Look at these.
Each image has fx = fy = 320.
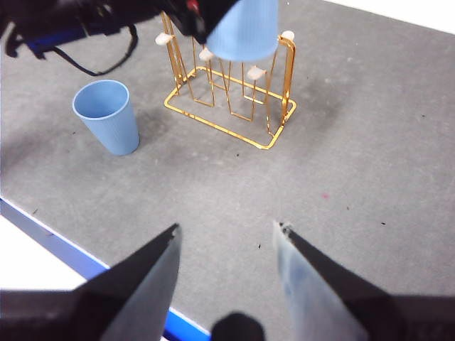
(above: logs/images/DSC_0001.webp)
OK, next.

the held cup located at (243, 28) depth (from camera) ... 29.7 cm
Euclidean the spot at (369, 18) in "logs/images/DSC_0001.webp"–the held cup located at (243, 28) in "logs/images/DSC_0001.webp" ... 58.3 cm
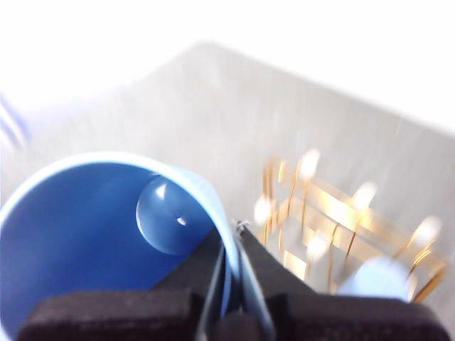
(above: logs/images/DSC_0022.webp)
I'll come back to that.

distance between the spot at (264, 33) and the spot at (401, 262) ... 63.2 cm
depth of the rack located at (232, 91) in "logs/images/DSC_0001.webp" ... 62.5 cm
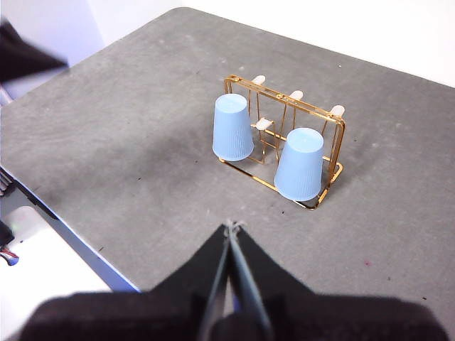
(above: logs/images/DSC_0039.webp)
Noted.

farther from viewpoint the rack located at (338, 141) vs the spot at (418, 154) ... the spot at (418, 154)
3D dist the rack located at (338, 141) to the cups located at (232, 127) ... 17.0 cm
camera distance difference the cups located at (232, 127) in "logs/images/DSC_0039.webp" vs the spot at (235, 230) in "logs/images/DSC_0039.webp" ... 40.7 cm
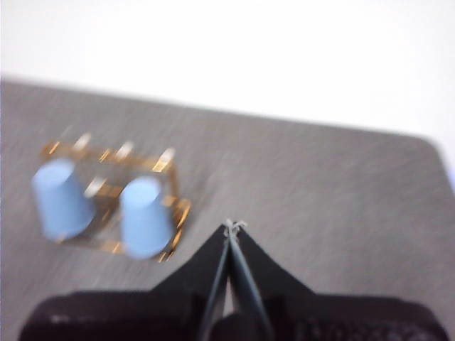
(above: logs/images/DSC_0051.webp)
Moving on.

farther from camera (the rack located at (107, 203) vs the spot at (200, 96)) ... the spot at (200, 96)
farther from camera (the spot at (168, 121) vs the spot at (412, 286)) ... the spot at (168, 121)
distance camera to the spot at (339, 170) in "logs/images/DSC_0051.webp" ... 76.7 cm
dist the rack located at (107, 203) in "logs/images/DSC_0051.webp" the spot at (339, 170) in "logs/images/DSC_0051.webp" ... 52.9 cm
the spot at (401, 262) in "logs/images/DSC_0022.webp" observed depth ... 48.7 cm
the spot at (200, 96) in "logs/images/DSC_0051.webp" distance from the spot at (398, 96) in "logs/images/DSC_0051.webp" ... 52.4 cm
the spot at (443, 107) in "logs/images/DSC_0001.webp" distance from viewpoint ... 58.9 cm
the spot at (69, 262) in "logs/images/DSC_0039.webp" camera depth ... 54.6 cm
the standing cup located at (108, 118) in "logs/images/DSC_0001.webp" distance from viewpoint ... 45.7 cm
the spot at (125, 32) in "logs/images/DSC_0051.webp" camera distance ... 82.1 cm
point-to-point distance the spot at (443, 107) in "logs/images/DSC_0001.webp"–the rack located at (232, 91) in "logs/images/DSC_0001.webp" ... 39.0 cm
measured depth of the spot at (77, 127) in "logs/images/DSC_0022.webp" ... 73.5 cm
